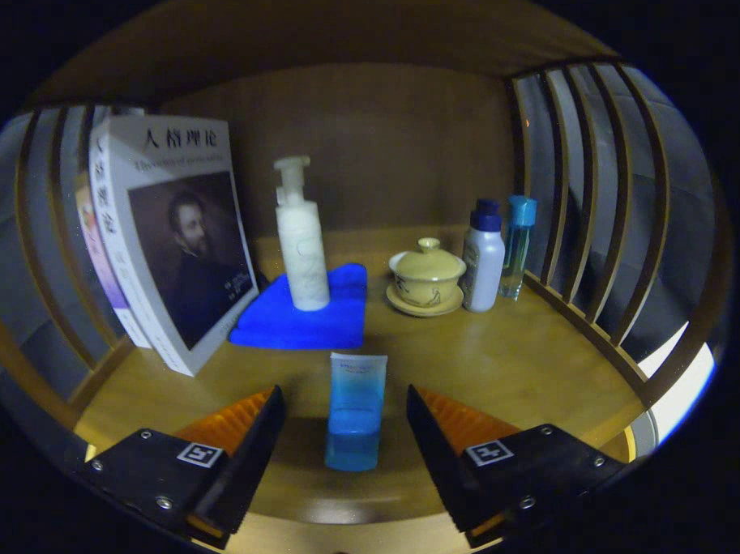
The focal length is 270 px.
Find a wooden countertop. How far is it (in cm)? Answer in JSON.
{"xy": [506, 367], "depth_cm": 19.3}
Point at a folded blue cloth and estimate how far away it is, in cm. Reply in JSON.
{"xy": [304, 318], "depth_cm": 26.0}
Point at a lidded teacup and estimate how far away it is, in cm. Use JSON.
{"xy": [426, 275], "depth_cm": 24.8}
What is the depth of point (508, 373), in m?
0.19
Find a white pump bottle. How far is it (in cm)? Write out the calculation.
Location: (302, 241)
Edge pixels: (279, 237), (320, 230)
Apparent size = √((320 − 279)² + (237 − 230)²) = 42 px
Physical size ≈ 4.1 cm
Depth = focal length × physical size / apparent size = 270 × 4.1 / 42 = 26.4 cm
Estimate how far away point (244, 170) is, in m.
0.31
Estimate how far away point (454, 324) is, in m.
0.26
